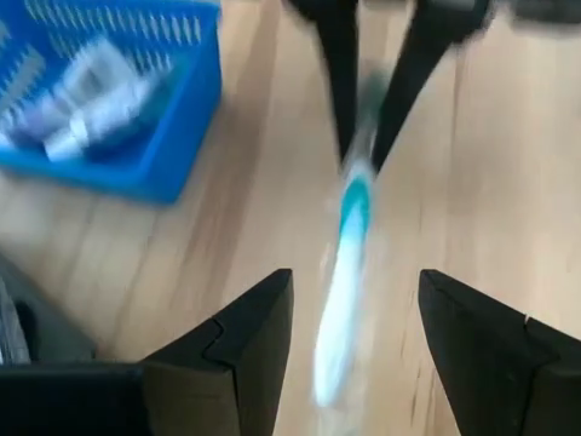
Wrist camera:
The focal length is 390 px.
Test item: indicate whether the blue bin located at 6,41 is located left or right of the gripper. left
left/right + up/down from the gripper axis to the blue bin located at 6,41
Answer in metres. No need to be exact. 0.20 m to the left; 0.08 m up
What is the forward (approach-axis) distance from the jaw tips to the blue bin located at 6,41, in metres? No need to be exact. 0.16 m
